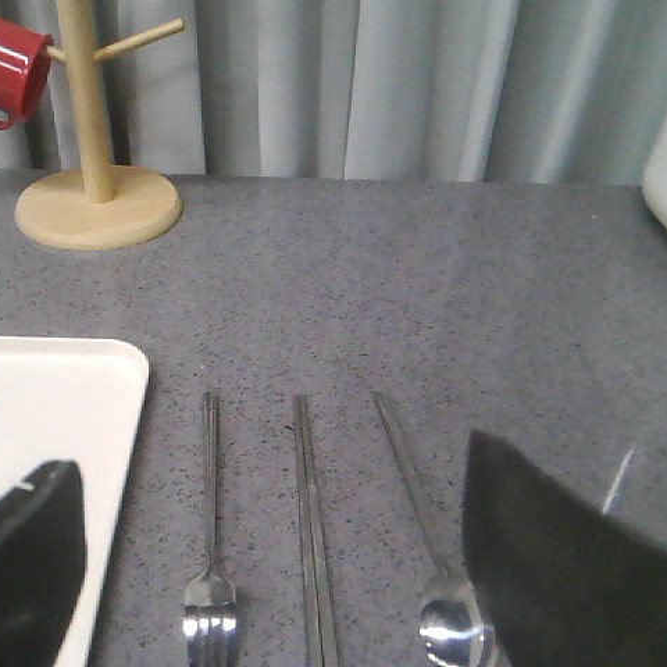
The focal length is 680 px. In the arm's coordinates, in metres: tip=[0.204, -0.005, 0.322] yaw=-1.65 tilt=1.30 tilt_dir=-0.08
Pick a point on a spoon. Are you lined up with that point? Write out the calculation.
Spoon: pixel (450, 620)
Going straight down, the gripper lands: below the image
Gap right in the image ≈ 0.080 m
Gap up in the image ≈ 0.107 m
Image right, in the arm's axes = (cos(yaw), sin(yaw)) = (cos(-1.65), sin(-1.65)) = (-0.079, -0.997)
Image up, in the arm's axes = (-sin(yaw), cos(yaw)) = (0.997, -0.079)
Move = gap right · image right + gap up · image up = 0.080 · (-0.079, -0.997) + 0.107 · (0.997, -0.079) = (0.100, -0.088) m
Target = tip + move = (0.204, -0.005) + (0.100, -0.088) = (0.304, -0.093) m
Length of the move = √(0.100² + (-0.088)²) = 0.133 m
Lined up (within 0.02 m)? 0.133 ≥ 0.02, so no
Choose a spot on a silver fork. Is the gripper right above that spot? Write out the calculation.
Silver fork: pixel (210, 528)
Going straight down, the gripper lands: below the image
Gap right in the image ≈ -0.037 m
Gap up in the image ≈ 0.155 m
Image right, in the arm's axes = (cos(yaw), sin(yaw)) = (cos(-1.65), sin(-1.65)) = (-0.079, -0.997)
Image up, in the arm's axes = (-sin(yaw), cos(yaw)) = (0.997, -0.079)
Move = gap right · image right + gap up · image up = -0.037 · (-0.079, -0.997) + 0.155 · (0.997, -0.079) = (0.157, 0.025) m
Target = tip + move = (0.204, -0.005) + (0.157, 0.025) = (0.361, 0.020) m
Length of the move = √(0.157² + 0.025²) = 0.159 m
Lined up (within 0.02 m)? 0.159 ≥ 0.02, so no
